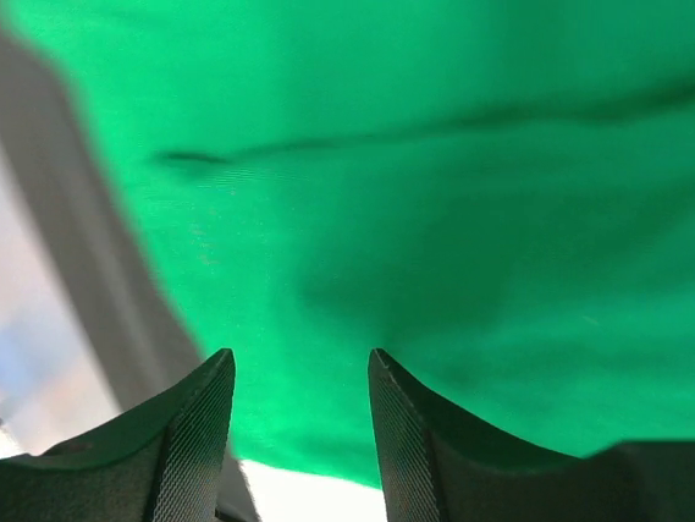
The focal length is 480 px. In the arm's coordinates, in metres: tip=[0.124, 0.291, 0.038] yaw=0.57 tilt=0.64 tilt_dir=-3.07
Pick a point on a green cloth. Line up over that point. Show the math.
Green cloth: at (448, 183)
Going straight down, the gripper lands at: (343, 318)
Error right in the image ≈ 0.030 m
Error up in the image ≈ 0.054 m
Image right, in the arm's axes = (cos(yaw), sin(yaw)) = (cos(0.57), sin(0.57)) = (0.842, 0.540)
Image up, in the arm's axes = (-sin(yaw), cos(yaw)) = (-0.540, 0.842)
Move = error right * image right + error up * image up = 0.030 * (0.842, 0.540) + 0.054 * (-0.540, 0.842) = (-0.004, 0.062) m
New position = tip + move = (0.124, 0.291) + (-0.004, 0.062) = (0.120, 0.353) m
Length of the move = sqrt((-0.004)^2 + 0.062^2) = 0.062 m
Already lined up (within 0.02 m)? 0.062 >= 0.02, so no
